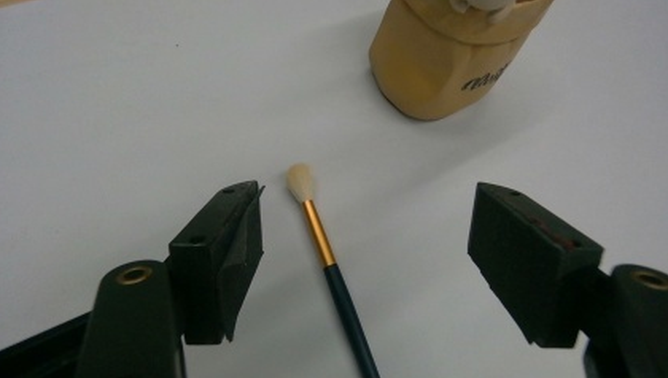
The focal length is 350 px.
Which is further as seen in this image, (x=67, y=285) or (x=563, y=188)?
(x=563, y=188)

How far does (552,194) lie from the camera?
0.671 ft

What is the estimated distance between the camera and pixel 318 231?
175mm

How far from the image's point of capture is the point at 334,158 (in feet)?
0.656

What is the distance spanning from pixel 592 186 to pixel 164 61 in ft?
0.907

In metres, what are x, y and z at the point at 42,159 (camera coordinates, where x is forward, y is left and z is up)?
(0.181, 0.155, 0.016)

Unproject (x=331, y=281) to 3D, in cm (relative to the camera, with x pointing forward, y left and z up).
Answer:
(16.6, 0.1, -4.5)

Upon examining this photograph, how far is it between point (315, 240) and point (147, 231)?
0.084 m

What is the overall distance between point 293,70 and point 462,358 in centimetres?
19.0

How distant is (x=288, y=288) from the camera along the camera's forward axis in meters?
0.167

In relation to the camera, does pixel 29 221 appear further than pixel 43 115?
No

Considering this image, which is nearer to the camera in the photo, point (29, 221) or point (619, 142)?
point (29, 221)

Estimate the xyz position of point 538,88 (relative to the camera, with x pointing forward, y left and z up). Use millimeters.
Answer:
(239, -142, 70)

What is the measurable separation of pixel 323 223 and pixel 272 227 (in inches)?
1.05

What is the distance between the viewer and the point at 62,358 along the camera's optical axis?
6.0cm

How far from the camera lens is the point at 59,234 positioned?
0.544 feet

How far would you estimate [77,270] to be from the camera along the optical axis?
160mm

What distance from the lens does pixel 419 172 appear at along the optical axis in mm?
202

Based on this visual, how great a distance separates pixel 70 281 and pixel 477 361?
0.634ft

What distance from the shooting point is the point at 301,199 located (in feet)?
0.596

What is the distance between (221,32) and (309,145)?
0.105 m

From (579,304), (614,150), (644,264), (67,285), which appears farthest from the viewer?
(614,150)

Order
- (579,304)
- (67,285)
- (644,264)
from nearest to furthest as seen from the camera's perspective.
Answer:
1. (579,304)
2. (67,285)
3. (644,264)
